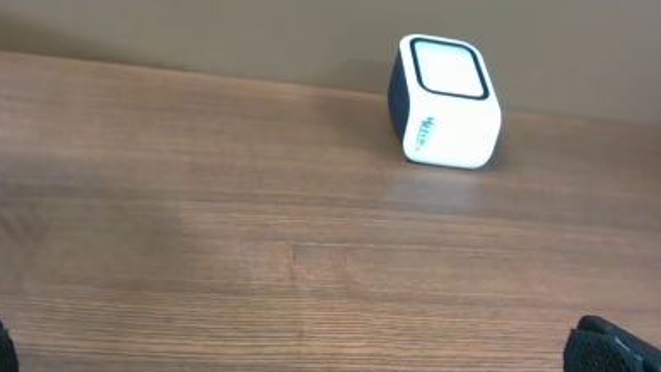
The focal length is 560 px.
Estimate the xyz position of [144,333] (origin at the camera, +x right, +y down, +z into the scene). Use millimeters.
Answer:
(-104, 82, 306)

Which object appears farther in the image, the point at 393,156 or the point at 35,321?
the point at 393,156

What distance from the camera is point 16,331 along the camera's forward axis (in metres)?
0.29

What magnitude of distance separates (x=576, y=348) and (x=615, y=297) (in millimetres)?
368

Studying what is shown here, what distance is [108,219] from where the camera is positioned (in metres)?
0.38

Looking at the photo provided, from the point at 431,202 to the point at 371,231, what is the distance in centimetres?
7.8

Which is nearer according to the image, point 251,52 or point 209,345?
point 209,345

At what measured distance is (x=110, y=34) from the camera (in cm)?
57.2

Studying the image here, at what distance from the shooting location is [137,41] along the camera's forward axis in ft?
1.91

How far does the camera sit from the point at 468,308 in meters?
0.38

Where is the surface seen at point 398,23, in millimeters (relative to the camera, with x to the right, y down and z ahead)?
(75, -182, 614)

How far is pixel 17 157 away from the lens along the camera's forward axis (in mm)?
410

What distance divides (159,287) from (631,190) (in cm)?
47.3

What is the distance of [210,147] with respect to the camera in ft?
1.57

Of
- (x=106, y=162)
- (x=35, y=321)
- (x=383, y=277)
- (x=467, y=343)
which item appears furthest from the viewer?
(x=106, y=162)

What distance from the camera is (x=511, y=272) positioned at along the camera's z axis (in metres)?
0.42

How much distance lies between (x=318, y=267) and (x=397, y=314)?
0.199ft

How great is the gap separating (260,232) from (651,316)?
0.930ft

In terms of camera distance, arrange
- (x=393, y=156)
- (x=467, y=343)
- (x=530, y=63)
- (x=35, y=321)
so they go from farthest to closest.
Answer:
1. (x=530, y=63)
2. (x=393, y=156)
3. (x=467, y=343)
4. (x=35, y=321)

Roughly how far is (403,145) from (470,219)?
9.7 cm

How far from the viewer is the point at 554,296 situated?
408 millimetres

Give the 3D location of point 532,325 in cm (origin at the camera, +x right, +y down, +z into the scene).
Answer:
(13.1, 9.0, 37.8)
